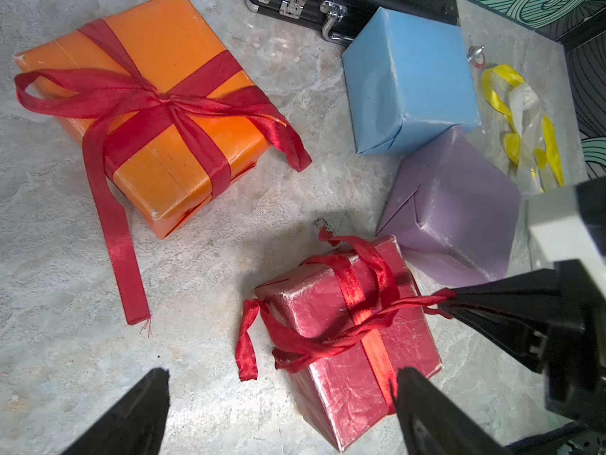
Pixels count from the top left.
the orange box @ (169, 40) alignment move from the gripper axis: 88 millimetres left and 124 millimetres up.
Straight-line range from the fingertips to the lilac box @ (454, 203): 277 millimetres.
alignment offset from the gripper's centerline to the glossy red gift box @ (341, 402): 48 millimetres right and 121 millimetres down.
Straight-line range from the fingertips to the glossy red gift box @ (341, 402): 146 millimetres.
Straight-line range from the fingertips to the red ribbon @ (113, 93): 197 millimetres.
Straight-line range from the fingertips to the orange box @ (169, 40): 236 millimetres.
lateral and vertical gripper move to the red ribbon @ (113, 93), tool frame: 115 millimetres left and 89 millimetres up.
